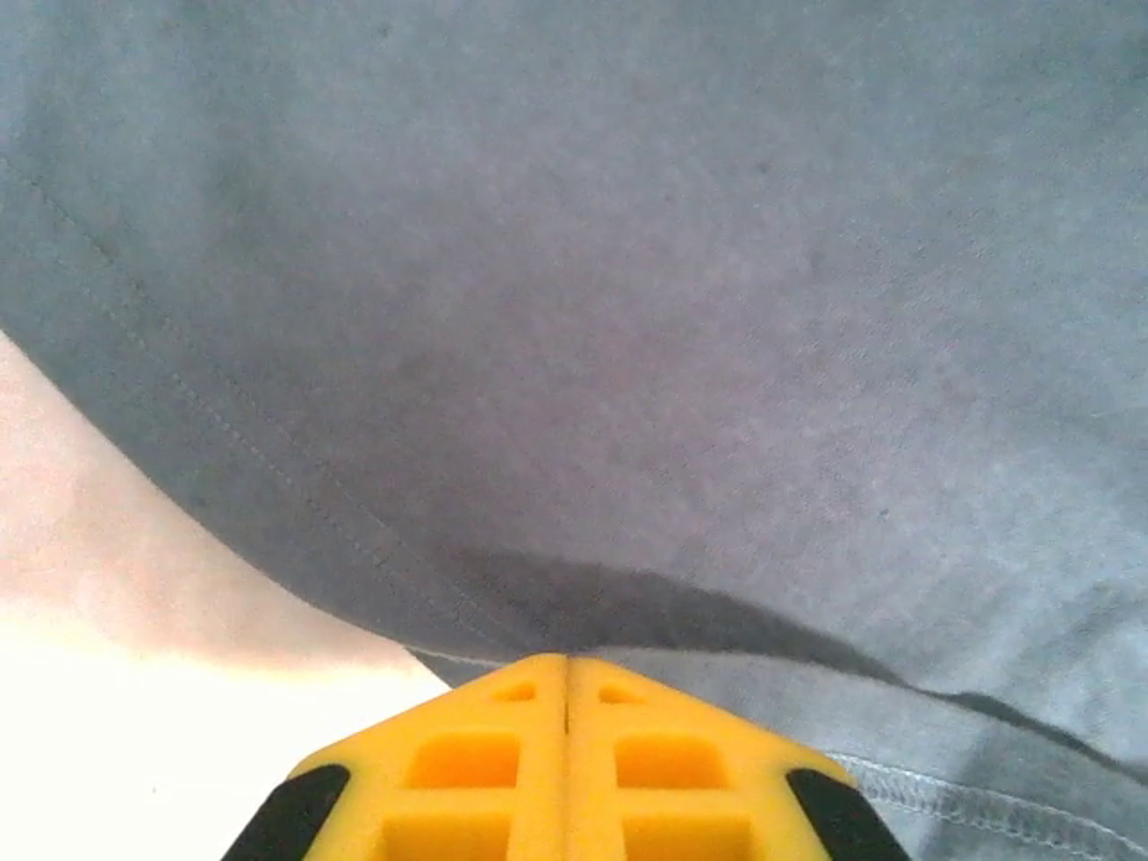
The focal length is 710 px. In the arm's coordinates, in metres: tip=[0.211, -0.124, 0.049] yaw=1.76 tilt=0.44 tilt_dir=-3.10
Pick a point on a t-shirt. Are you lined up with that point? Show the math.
T-shirt: pixel (630, 305)
Going straight down, the gripper lands at: (553, 617)
Gap right in the image ≈ 0.013 m
Gap up in the image ≈ 0.058 m
Image right, in the arm's axes = (cos(yaw), sin(yaw)) = (cos(1.76), sin(1.76)) = (-0.188, 0.982)
Image up, in the arm's axes = (-sin(yaw), cos(yaw)) = (-0.982, -0.188)
Move = gap right · image right + gap up · image up = 0.013 · (-0.188, 0.982) + 0.058 · (-0.982, -0.188) = (-0.059, 0.002) m
New position = tip + move = (0.211, -0.124) + (-0.059, 0.002) = (0.152, -0.122) m
Length of the move = √((-0.059)² + 0.002²) = 0.059 m
Lined up (within 0.02 m)? 0.059 ≥ 0.02, so no
